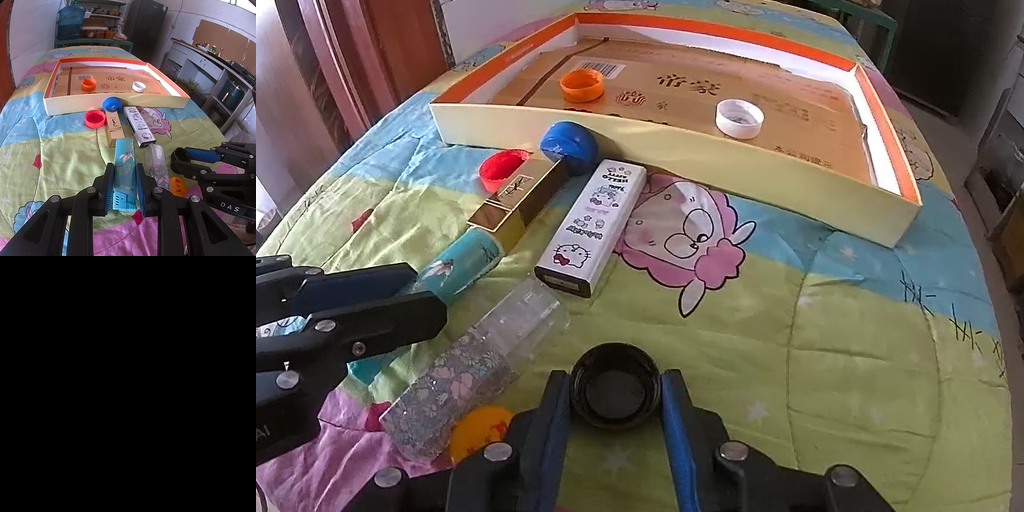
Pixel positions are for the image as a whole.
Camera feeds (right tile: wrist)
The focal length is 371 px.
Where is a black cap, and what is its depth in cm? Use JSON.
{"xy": [616, 393], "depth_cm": 12.2}
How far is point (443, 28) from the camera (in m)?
0.306
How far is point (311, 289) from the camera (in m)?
0.107
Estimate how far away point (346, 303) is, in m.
0.120
